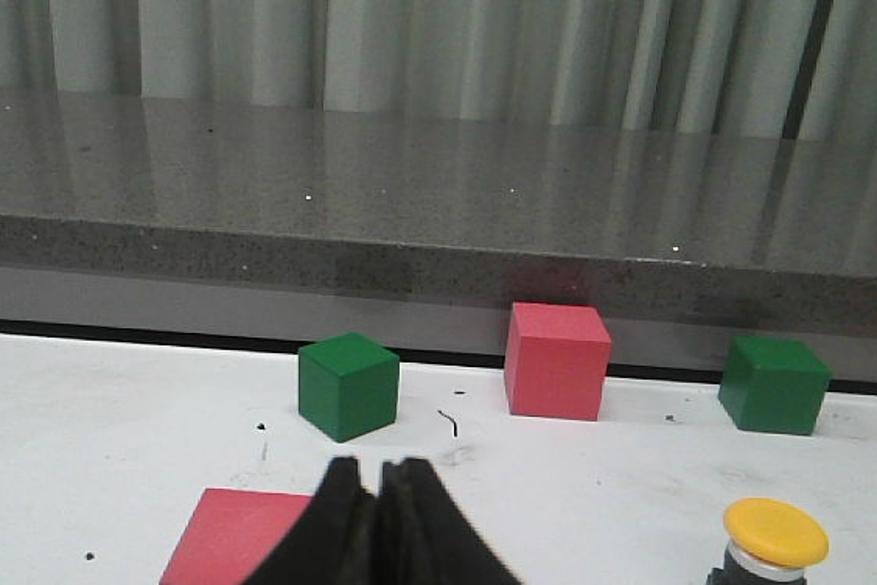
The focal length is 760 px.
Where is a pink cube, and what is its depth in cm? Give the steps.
Position in the image: (559, 350)
Opposite edges: (552, 415), (561, 305)
Size in pixels = √((561 − 552)² + (415 − 305)²) = 110 px
True size ≈ 7.9 cm
Distance from the camera = focal length × true size / size in pixels = 760 × 7.9 / 110 = 54.6 cm
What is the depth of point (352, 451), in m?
0.467
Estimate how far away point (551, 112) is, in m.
1.117
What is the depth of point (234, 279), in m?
0.572
